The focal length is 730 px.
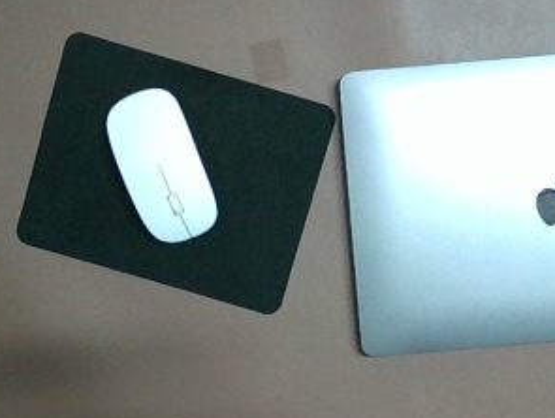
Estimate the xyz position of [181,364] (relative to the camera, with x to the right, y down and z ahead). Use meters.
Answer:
(-0.073, 0.118, 0.550)

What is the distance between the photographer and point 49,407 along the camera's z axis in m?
0.555

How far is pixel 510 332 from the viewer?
0.535 meters

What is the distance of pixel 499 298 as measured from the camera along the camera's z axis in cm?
53.5

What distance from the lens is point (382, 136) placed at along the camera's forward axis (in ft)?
1.759

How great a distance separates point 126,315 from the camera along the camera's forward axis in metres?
0.551

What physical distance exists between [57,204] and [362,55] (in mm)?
250

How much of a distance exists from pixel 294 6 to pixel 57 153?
205 mm

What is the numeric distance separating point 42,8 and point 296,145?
0.210 meters

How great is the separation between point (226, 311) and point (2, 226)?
17.9cm

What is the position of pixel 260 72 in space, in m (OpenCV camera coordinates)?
(-0.012, -0.099, 0.545)

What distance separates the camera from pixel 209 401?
0.550 m

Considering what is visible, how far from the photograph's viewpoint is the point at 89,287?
0.552 metres

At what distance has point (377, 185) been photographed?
537 millimetres

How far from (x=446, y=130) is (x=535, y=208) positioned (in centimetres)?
8.7

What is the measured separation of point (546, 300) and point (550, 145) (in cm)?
11.4

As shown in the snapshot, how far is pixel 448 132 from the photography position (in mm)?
535

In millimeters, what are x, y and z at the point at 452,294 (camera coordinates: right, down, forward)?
(131, 64, 536)
